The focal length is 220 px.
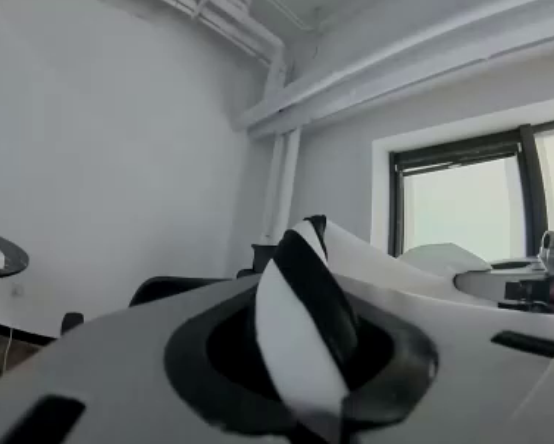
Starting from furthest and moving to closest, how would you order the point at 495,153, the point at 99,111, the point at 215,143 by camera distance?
1. the point at 215,143
2. the point at 99,111
3. the point at 495,153

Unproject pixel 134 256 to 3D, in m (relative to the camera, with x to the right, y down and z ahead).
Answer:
(-1.044, 0.296, 1.544)

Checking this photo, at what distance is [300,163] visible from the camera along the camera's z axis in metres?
1.895

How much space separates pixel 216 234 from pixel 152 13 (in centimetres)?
213.8

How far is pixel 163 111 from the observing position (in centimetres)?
155.9

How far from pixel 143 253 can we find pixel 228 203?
2.704 ft

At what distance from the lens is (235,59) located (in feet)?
6.265

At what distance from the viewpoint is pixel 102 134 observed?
4.258ft

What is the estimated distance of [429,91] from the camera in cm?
107.4

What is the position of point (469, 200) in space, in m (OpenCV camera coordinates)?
(1.254, -0.069, 1.171)

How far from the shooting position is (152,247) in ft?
5.335

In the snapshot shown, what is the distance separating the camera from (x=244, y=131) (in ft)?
6.778

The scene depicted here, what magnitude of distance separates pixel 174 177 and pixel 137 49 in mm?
1150

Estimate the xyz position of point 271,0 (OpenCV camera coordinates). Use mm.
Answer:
(-90, -2002, 1391)

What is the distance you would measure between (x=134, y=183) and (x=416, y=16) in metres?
2.467

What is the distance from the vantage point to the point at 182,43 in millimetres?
1546

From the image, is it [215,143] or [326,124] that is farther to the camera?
[215,143]

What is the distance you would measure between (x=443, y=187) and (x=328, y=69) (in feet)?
3.698

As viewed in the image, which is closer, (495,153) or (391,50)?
(391,50)

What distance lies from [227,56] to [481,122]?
2.312 metres

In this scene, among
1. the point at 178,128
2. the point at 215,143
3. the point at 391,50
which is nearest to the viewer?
the point at 391,50

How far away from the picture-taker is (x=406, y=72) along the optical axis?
897 mm

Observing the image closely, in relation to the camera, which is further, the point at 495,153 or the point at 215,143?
the point at 215,143
